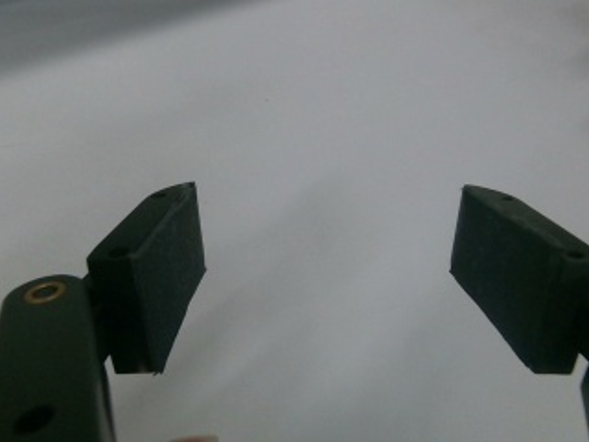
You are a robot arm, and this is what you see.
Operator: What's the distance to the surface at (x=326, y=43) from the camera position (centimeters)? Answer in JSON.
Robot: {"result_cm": 22.5}
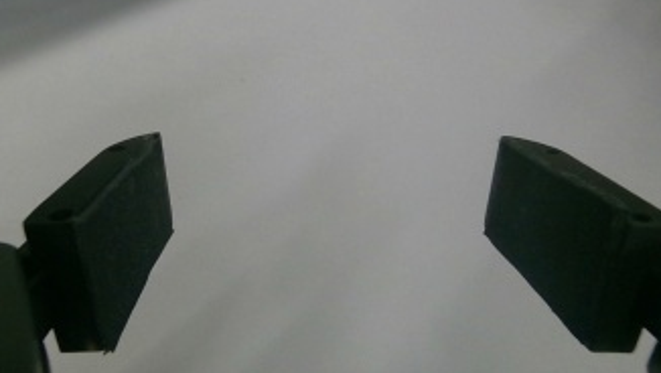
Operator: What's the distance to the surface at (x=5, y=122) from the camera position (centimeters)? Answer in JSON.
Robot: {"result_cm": 16.3}
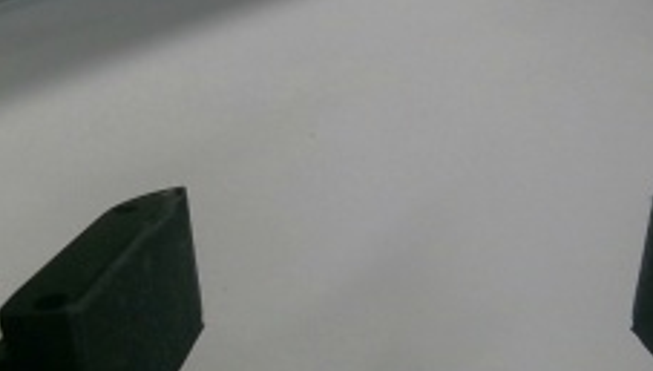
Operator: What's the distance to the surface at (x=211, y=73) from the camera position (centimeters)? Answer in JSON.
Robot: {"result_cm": 22.9}
